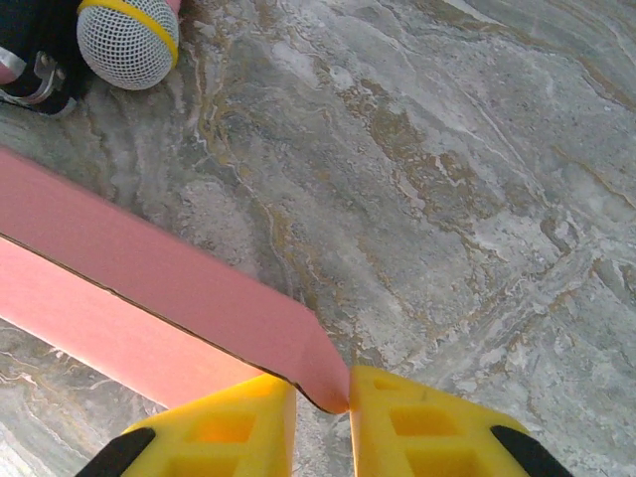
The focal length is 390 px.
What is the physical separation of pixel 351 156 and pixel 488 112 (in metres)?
0.093

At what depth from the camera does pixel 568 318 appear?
23.3 cm

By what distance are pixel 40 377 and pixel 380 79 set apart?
0.273 meters

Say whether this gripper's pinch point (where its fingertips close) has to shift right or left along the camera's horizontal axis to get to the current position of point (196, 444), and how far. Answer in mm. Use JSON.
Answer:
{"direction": "left", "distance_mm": 20}

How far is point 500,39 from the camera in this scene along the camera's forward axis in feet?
0.828

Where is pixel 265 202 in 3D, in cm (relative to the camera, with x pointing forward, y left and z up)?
(23.7, 3.3, 2.2)

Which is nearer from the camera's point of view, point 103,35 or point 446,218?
point 103,35

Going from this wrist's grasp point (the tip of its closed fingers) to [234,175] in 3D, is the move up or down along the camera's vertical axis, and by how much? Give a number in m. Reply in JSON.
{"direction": "up", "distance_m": 0.075}

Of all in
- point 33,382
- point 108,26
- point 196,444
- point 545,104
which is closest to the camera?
point 196,444

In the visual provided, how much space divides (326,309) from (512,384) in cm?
11.9

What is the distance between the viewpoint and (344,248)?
0.235 m

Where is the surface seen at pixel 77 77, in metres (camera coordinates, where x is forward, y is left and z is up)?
(0.228, 0.144, 0.096)

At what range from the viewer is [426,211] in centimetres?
23.9

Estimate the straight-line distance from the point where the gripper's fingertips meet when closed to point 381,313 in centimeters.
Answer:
14.3

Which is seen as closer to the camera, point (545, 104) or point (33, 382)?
point (33, 382)

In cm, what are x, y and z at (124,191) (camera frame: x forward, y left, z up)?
(23.6, 11.9, 2.9)

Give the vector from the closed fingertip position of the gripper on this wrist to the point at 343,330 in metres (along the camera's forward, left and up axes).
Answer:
(0.136, -0.013, -0.019)

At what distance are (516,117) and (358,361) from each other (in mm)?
183

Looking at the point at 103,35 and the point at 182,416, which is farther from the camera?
the point at 103,35

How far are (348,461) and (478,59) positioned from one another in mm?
262

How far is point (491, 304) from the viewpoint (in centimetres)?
23.3

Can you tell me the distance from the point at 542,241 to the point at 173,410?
0.236 m

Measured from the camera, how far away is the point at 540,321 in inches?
9.16

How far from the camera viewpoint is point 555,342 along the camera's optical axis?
0.759 ft

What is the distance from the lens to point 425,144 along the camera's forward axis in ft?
0.799

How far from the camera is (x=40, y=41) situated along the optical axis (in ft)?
0.636

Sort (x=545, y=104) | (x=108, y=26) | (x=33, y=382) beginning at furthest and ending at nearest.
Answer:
(x=545, y=104) → (x=33, y=382) → (x=108, y=26)
